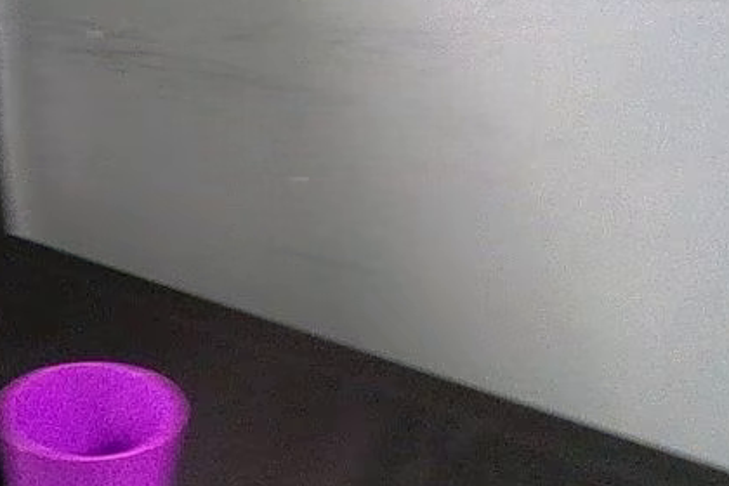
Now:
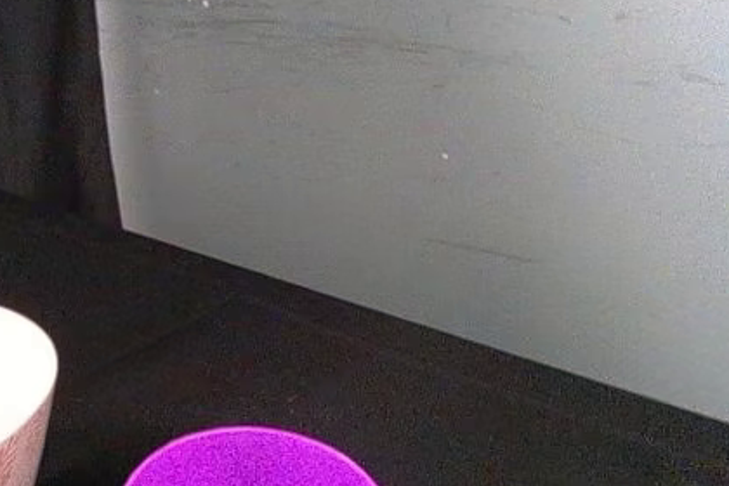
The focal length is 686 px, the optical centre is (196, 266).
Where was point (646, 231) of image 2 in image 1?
[451, 245]
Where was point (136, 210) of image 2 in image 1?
[26, 218]
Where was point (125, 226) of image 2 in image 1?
[15, 232]
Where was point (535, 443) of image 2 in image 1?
[329, 399]
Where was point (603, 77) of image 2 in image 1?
[417, 119]
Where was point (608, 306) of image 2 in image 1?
[425, 307]
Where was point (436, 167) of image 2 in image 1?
[290, 188]
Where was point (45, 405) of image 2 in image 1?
out of view
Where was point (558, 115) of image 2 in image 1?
[384, 148]
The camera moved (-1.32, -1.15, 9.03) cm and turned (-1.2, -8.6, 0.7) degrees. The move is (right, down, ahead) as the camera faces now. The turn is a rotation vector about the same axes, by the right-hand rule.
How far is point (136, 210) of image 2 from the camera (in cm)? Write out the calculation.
Same point in image 1: (26, 218)
Lens distortion: small
With the camera's turn undone = (26, 218) rotated by (1.2, 8.6, -0.7) degrees = (131, 206)
Shift in x = 131 − 136 = -5 px, too small to triangulate
Depth ≈ 103.1 cm
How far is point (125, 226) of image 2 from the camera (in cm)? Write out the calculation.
Same point in image 1: (15, 232)
Lens distortion: small
With the camera's turn undone = (15, 232) rotated by (1.2, 8.6, -0.7) degrees = (121, 220)
Shift in y = 220 − 226 = -6 px, too small to triangulate
Depth ≈ 104.4 cm
